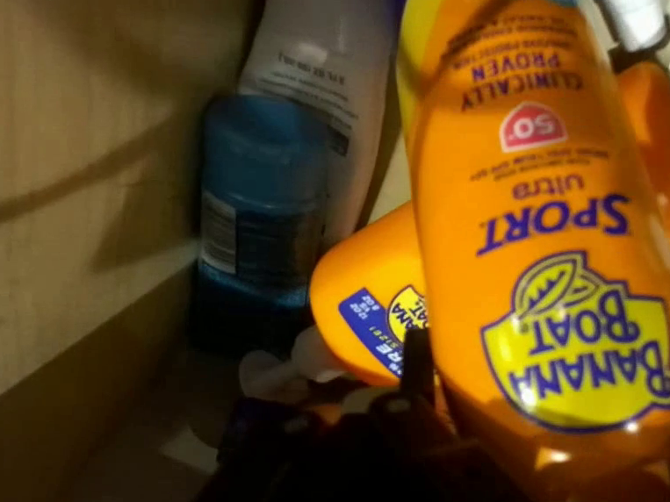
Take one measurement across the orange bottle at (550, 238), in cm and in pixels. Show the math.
True span ~ 5.4 cm
Endpoints: (422, 256), (660, 224)
Span in pixels = sqrt((660 - 422)**2 + (256 - 224)**2) = 240 px
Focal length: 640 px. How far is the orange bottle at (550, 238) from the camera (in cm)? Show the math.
Distance from the camera = focal length * true span / span in pixels = 640 * 5.4 / 240 = 14.4 cm
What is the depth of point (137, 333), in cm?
25.9
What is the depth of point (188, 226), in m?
0.259
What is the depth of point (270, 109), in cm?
23.0
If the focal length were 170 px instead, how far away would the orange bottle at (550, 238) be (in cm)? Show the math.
Distance from the camera = focal length * true span / span in pixels = 170 * 5.4 / 240 = 3.8 cm
